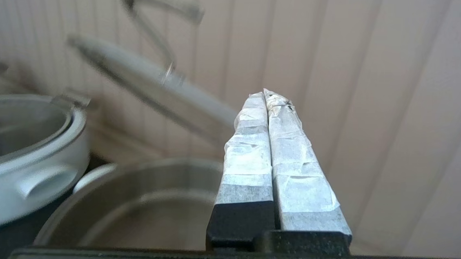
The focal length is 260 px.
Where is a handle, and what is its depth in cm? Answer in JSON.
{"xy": [43, 184], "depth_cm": 44.9}
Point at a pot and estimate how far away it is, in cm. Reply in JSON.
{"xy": [36, 150], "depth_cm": 46.4}
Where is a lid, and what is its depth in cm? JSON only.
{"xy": [25, 120], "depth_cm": 61.6}
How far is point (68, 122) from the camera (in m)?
0.56
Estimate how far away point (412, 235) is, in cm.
41.6
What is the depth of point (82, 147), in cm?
56.4
